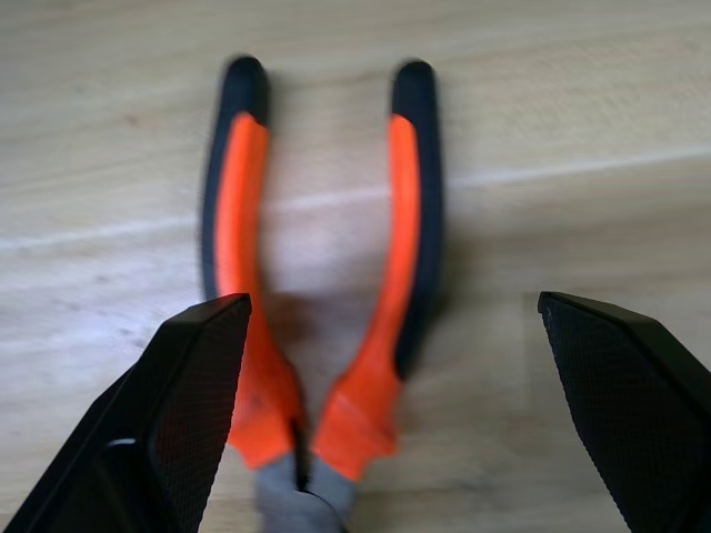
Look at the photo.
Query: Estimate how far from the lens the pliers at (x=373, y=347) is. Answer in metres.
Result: It's roughly 0.113 metres from the lens.
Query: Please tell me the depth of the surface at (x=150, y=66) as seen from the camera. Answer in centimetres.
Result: It's about 13.6 centimetres away.
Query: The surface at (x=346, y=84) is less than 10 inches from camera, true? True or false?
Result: True
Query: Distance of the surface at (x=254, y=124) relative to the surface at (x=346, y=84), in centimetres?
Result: My estimate is 3.0 centimetres.
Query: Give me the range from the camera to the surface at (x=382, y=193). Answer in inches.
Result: Maybe 5.0 inches.
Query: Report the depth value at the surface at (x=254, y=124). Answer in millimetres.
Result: 122 millimetres.
